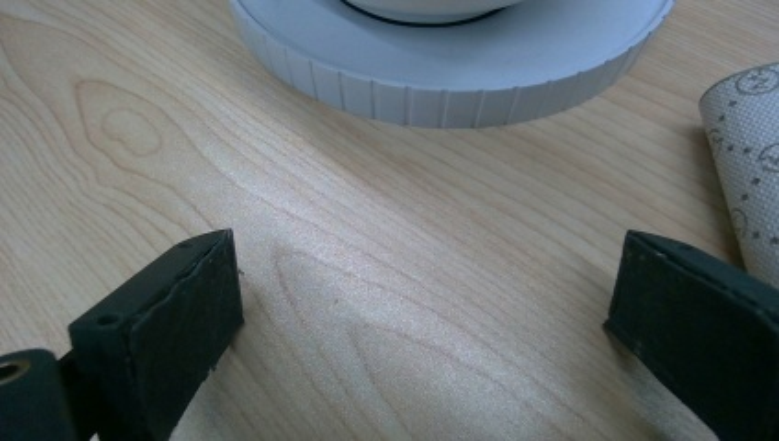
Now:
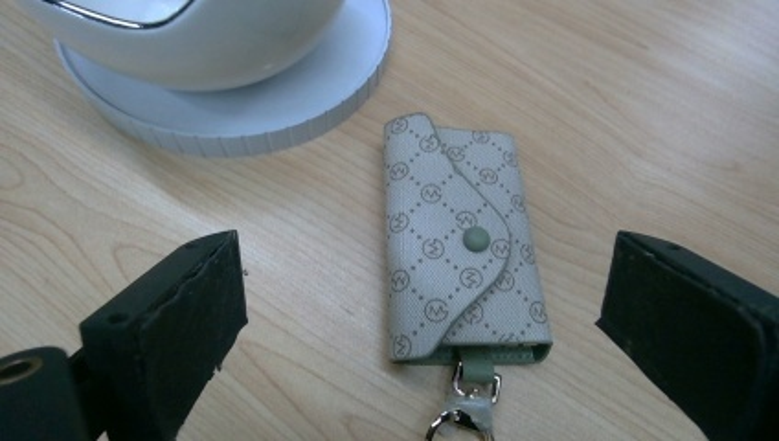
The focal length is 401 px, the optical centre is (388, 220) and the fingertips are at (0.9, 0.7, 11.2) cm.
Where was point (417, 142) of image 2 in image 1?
out of view
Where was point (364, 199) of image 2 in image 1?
[669, 207]
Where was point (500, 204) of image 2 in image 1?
out of view
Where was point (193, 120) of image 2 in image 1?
[402, 66]
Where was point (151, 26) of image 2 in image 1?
out of view
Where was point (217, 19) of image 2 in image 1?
out of view
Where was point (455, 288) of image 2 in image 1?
out of view
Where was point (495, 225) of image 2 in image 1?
out of view
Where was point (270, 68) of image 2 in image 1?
out of view
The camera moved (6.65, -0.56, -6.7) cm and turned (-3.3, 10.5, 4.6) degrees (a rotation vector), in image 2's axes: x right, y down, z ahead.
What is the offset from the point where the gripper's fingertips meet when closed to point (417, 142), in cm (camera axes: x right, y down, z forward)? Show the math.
Same point in image 1: out of view, so can't triangulate
Depth ≈ 17.6 cm
Right of the camera = (x − centre x) × depth / focal length = (417 − 388) × 17.6 / 401 = 1.3 cm
Down from the camera = (y − centre y) × depth / focal length = (142 − 220) × 17.6 / 401 = -3.4 cm
Offset = (right, down, depth) − fingertips = (1.3, -3.4, 17.6) − (0.9, 0.7, 11.2) = (0.4, -4.1, 6.4) cm
Between the fingers? no
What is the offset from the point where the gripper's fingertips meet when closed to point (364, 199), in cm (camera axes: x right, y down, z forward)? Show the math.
Same point in image 1: (669, 207)
Lens distortion: small
Without the rotation = (669, 207) rotated by (3.3, -10.5, -4.6) degrees = (569, 169)
Parallax in x = 569 − 364 = 205 px
Pixels from centre = 569 − 388 = 181 px
Depth = (focal length × move right − pixels from centre × move ahead) / parallax = (401 × 6.65 − 181 × (-6.7)) / 205 = (2666.65 − (-1212.7)) / 205 = 3879.35 / 205 = 18.9 cm
Right of the camera = (x − centre x) × depth / focal length = (364 − 388) × 18.9 / 401 = -1.1 cm
Down from the camera = (y − centre y) × depth / focal length = (199 − 220) × 18.9 / 401 = -1.0 cm
Offset = (right, down, depth) − fingertips = (-1.1, -1.0, 18.9) − (0.9, 0.7, 11.2) = (-2.0, -1.7, 7.7) cm
Between the fingers? no
